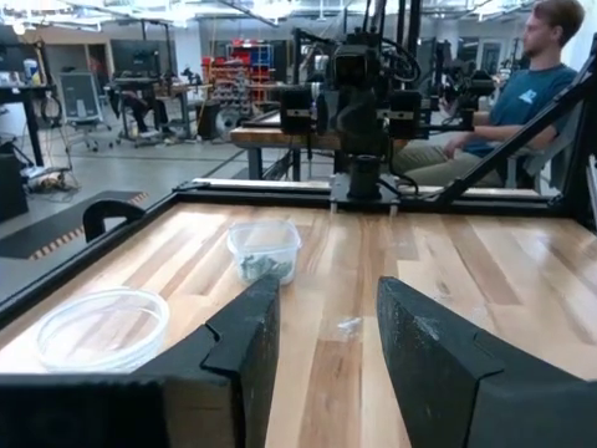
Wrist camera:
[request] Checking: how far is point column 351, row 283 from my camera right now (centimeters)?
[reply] 50.0 centimetres
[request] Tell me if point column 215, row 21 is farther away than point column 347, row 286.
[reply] yes
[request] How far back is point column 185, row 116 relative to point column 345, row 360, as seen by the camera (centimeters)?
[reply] 440.3 centimetres
